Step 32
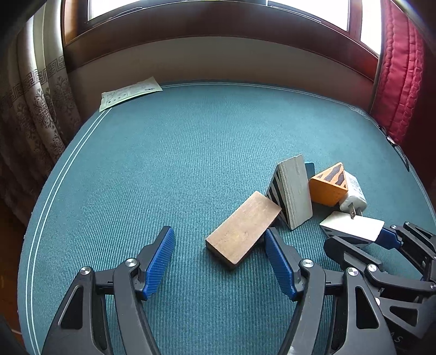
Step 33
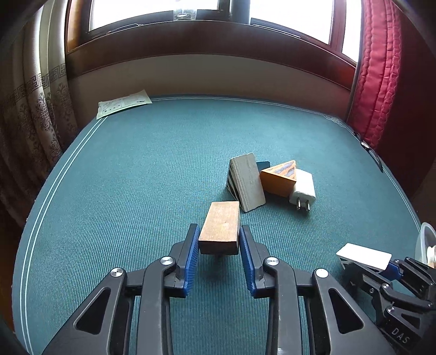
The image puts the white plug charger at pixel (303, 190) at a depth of 17 cm.
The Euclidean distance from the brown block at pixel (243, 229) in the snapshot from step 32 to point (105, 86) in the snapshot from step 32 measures 54 cm.
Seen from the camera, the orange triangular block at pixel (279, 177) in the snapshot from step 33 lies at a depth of 17 cm.
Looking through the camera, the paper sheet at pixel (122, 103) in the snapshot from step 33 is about 34 cm away.
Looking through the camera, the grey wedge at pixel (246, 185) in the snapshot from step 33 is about 17 cm away.
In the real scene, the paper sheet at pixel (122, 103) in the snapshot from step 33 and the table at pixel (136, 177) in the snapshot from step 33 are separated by 29 cm, point to point.
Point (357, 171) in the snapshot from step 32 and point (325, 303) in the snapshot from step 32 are 19 cm apart.
